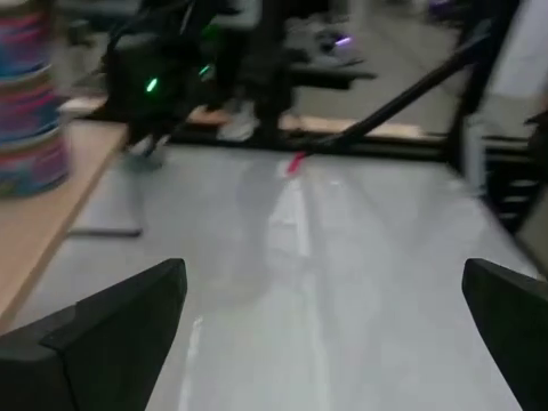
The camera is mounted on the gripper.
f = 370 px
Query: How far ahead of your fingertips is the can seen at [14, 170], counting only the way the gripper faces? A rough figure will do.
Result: Something like 14 centimetres.
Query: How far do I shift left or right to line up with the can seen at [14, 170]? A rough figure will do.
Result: About 20 centimetres to the left, I think.
